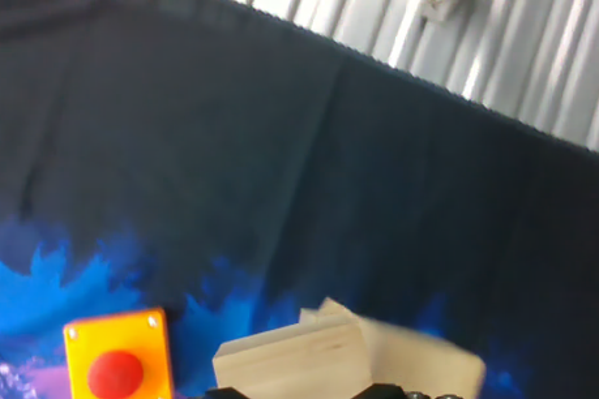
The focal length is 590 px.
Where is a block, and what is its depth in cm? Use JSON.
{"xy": [116, 343], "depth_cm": 45.1}
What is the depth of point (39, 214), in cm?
50.2
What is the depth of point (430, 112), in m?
0.561
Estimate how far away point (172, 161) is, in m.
0.521
